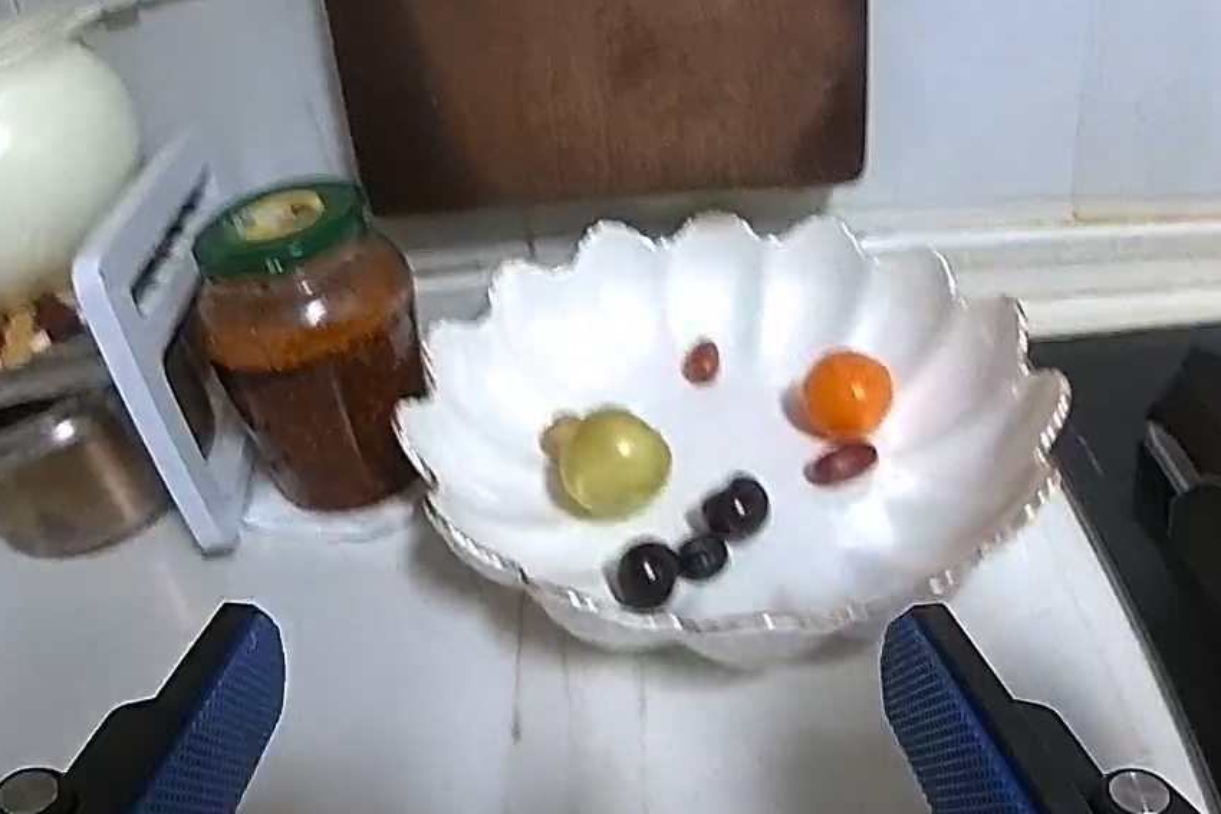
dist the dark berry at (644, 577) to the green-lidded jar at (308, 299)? Approx. 17.7 cm.
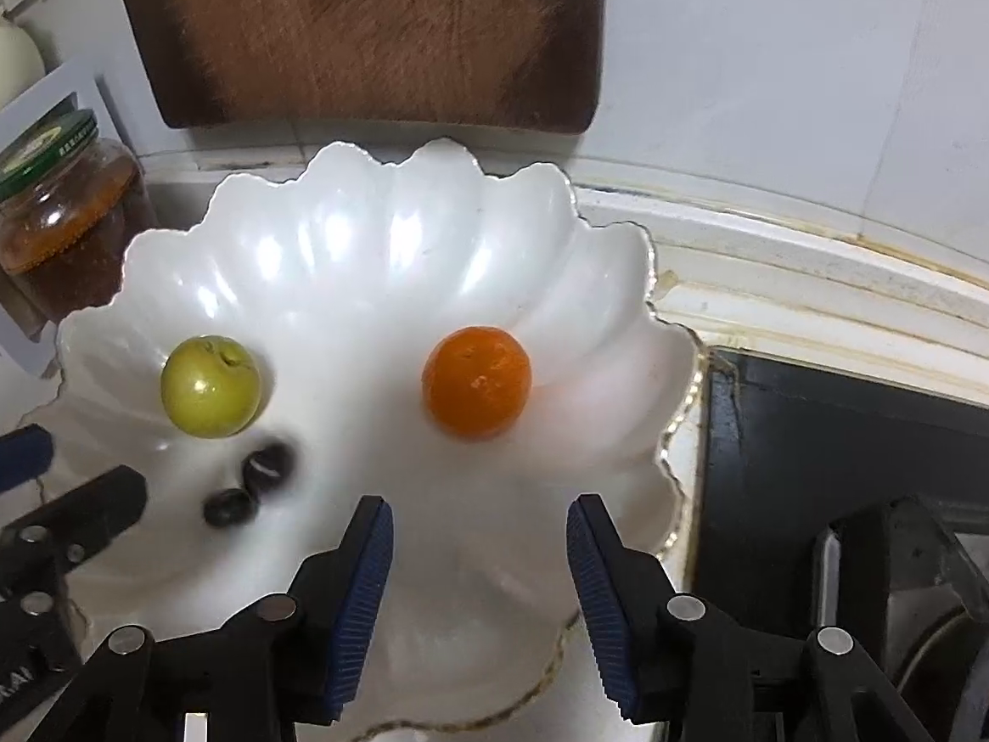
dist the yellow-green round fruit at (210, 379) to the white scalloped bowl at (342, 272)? Approx. 10.4 cm.
